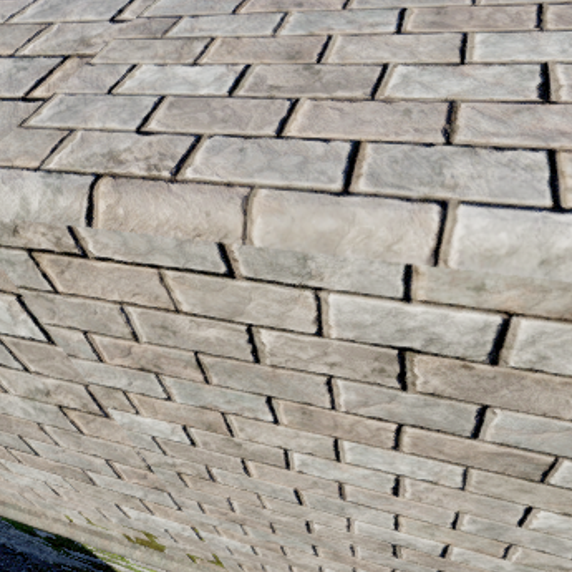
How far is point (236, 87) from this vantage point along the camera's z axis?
1041 mm

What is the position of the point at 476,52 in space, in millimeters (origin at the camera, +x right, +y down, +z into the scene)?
(362, -448, 1002)

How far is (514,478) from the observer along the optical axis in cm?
112

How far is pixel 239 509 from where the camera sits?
1.87 meters

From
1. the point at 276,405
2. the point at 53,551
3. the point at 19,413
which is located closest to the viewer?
the point at 276,405

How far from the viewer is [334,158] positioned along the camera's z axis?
2.75ft

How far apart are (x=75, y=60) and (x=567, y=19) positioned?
3.57 feet

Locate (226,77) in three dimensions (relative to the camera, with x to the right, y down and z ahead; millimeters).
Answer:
(-125, -435, 1076)

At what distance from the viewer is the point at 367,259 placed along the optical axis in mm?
754

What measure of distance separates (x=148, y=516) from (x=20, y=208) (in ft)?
6.03

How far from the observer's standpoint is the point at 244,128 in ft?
3.06

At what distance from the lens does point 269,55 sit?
1.11 meters

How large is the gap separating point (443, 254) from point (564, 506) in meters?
0.75

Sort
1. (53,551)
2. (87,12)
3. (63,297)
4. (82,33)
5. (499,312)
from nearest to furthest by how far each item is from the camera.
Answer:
(499,312) → (63,297) → (82,33) → (87,12) → (53,551)

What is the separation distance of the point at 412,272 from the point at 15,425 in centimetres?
171

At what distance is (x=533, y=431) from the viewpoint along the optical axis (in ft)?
3.17

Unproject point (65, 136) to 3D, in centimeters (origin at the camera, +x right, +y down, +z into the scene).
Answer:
(-43, -29, 100)

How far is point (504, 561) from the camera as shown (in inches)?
58.5

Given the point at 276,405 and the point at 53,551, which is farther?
the point at 53,551

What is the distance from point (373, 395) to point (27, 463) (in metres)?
1.88

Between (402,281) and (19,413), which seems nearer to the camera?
(402,281)

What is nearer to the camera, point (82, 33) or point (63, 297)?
point (63, 297)

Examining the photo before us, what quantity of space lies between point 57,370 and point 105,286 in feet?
1.71
